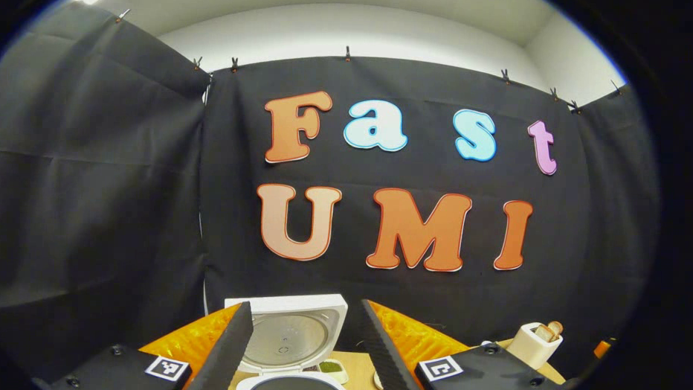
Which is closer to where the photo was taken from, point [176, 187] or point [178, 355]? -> point [178, 355]
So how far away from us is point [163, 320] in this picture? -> 561 mm
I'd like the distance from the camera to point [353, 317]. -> 790 mm
